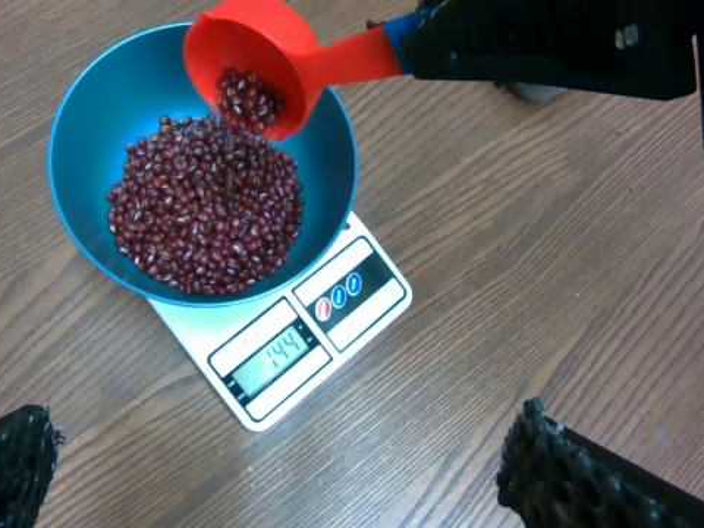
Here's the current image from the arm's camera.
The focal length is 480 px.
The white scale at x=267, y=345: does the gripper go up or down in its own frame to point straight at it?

down

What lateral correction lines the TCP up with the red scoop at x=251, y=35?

1.4 centimeters left

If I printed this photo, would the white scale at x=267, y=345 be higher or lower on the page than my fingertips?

higher

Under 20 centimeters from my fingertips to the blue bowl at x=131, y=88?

no

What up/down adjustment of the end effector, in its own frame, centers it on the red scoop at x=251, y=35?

7.1 centimeters up

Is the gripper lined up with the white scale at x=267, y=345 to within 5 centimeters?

no

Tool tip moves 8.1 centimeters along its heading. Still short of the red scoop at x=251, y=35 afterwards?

yes

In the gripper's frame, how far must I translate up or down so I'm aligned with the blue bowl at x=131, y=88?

4.1 centimeters up

